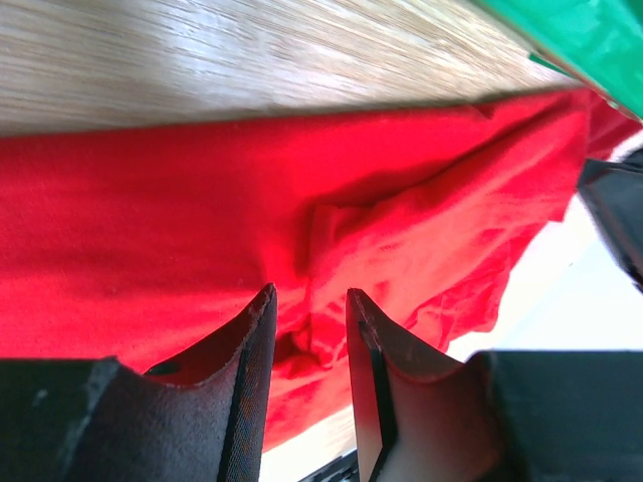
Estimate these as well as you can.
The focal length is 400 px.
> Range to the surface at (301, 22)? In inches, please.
Its depth is about 4.0 inches.
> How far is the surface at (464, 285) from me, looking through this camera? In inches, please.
It's about 11.0 inches away.
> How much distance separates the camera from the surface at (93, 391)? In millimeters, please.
Estimated at 32 millimeters.
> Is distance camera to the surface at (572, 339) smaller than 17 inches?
no
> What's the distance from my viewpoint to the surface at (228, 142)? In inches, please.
Estimated at 4.3 inches.
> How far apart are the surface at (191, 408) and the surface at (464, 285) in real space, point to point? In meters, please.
0.261 meters or so.
